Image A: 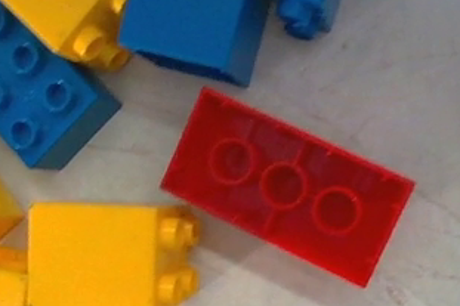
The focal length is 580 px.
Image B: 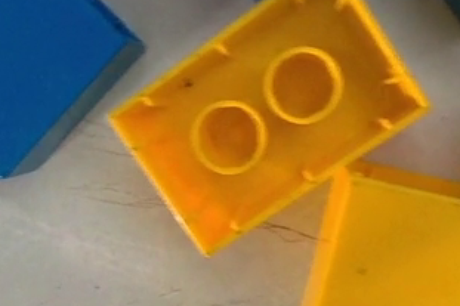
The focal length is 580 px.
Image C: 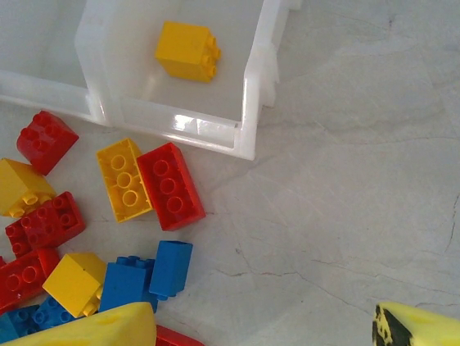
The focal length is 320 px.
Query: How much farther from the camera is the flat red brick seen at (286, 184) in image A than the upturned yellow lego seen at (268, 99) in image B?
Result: 6.1 cm
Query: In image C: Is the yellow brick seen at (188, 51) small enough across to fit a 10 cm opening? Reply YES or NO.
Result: YES
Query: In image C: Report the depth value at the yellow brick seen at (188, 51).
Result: 25.0 cm
